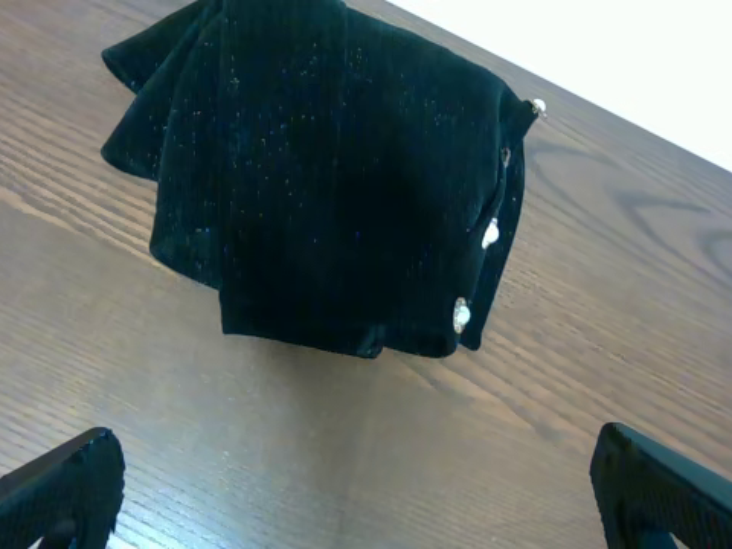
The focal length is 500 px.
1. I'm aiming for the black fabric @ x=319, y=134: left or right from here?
Left.
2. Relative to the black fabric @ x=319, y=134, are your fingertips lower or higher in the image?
Lower.
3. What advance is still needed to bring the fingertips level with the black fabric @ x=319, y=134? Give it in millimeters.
300mm.
